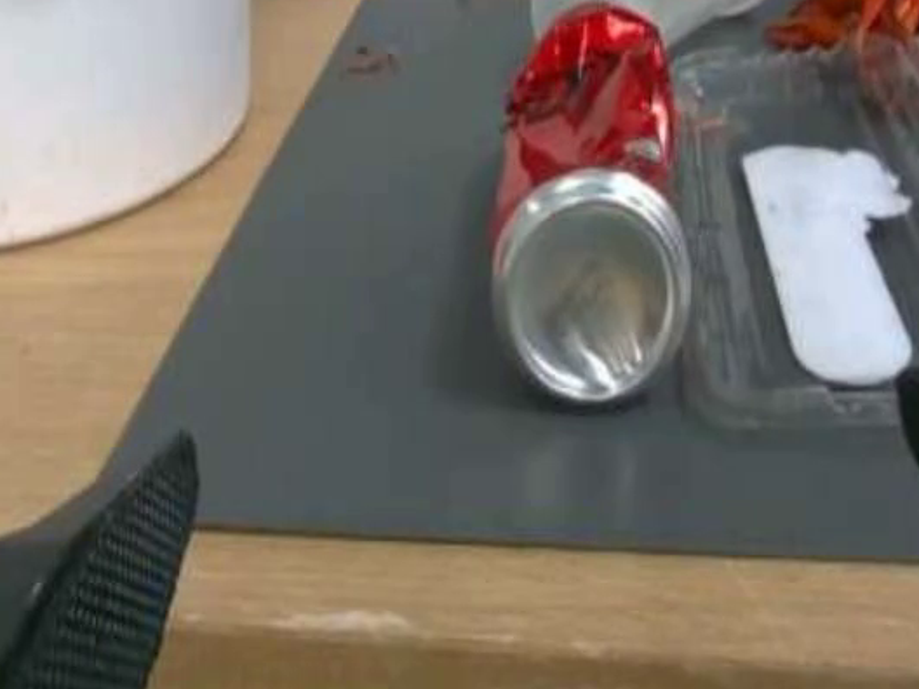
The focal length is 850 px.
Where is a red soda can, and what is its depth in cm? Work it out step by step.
Location: (592, 207)
Endpoints: (496, 204), (670, 204)
Apparent span = 670 - 496 = 174 px
Physical span: about 4.9 cm
Depth = focal length * physical span / apparent span = 850 * 4.9 / 174 = 23.9 cm
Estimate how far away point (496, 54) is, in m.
0.464
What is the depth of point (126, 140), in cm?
34.1
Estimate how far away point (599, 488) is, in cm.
22.7
